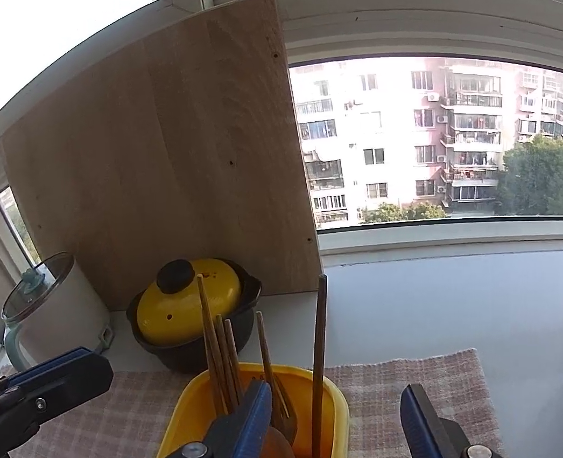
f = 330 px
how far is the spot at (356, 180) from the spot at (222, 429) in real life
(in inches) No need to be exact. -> Approx. 19 inches.
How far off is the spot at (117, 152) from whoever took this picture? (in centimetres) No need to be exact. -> Approx. 43 centimetres.
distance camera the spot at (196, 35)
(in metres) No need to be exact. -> Approx. 0.35 metres.
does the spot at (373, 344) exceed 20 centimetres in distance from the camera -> Yes.
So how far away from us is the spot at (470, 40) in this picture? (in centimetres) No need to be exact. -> Approx. 33 centimetres.
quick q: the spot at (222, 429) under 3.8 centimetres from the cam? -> No.
